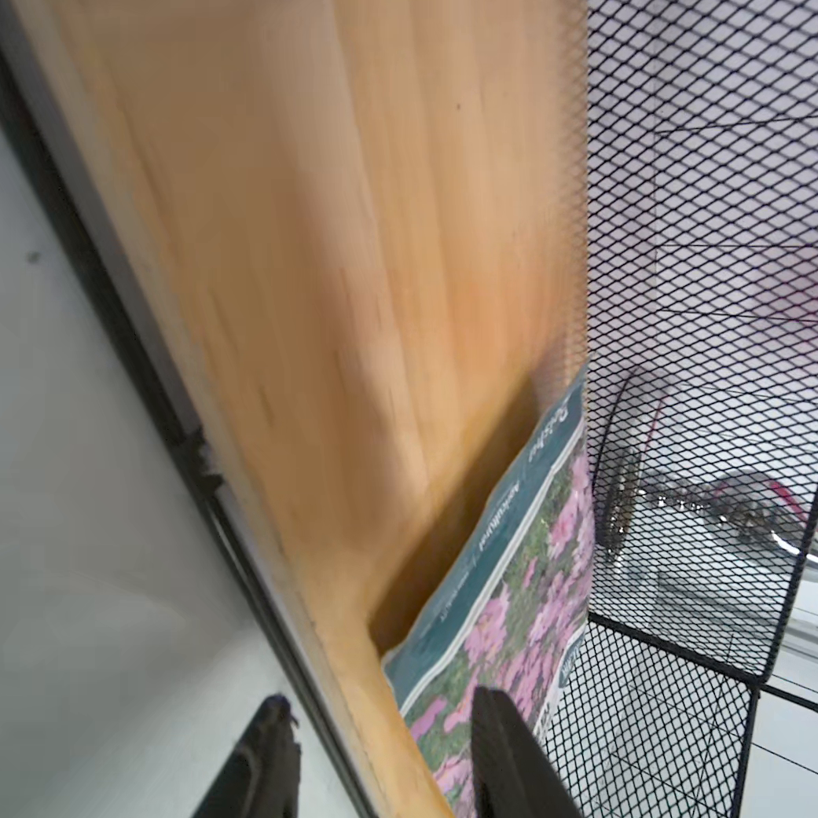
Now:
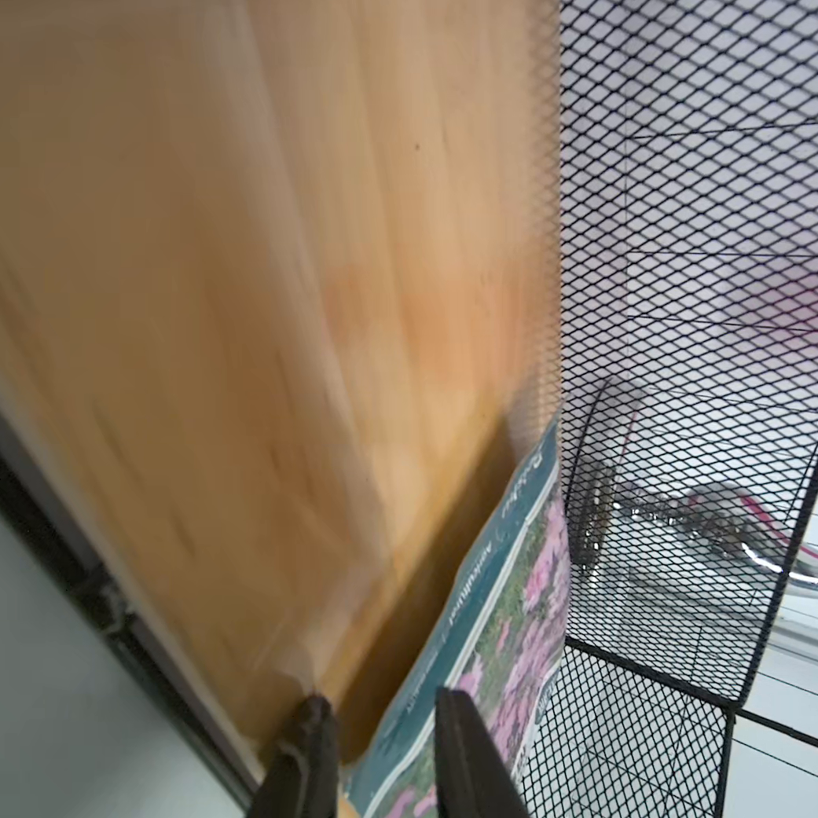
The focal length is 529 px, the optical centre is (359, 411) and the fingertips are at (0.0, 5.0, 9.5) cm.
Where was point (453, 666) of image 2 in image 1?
[482, 589]
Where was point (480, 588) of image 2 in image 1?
[508, 523]
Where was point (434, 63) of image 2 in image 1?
[474, 32]
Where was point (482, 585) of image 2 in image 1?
[511, 520]
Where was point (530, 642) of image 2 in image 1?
[555, 594]
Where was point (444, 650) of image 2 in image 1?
[474, 571]
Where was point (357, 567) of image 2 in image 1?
[395, 480]
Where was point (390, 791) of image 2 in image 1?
[423, 694]
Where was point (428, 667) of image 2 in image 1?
[460, 584]
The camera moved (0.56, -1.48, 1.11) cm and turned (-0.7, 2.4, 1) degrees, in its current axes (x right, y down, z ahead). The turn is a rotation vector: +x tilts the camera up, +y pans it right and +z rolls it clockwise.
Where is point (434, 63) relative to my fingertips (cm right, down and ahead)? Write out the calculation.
Match in image 1: (474, 32)
Lens distortion: small, but non-square pixels can throw off triangulation
Depth by eye ≈ 9.4 cm
Right of the camera ≈ 1.3 cm
Down from the camera ≈ -5.8 cm
Offset = (right, down, depth) - fingertips = (1.3, -5.8, 9.4) - (0.0, 5.0, 9.5) = (1.3, -10.8, -0.1) cm
Between the fingers? no
